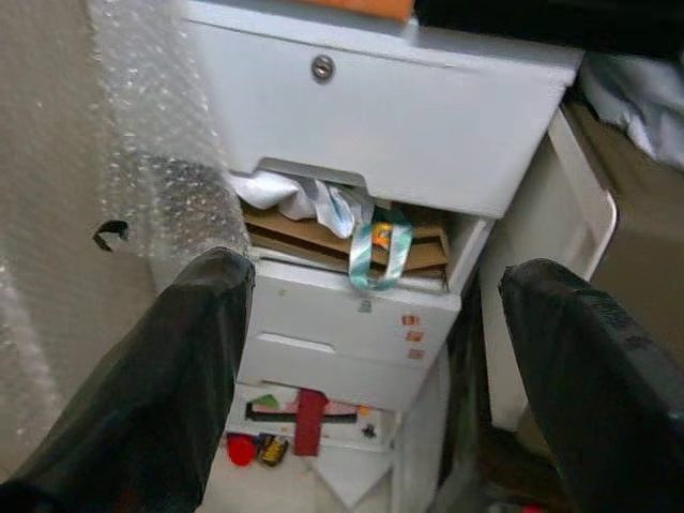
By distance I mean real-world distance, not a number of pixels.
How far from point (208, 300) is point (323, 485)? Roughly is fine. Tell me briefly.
Roughly 0.85 m.
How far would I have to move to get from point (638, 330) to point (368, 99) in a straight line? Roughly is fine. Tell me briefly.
0.37 m
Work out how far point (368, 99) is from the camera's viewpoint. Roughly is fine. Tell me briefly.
0.40 m, roughly.
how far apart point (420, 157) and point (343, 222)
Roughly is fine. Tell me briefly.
Estimated: 0.11 m.
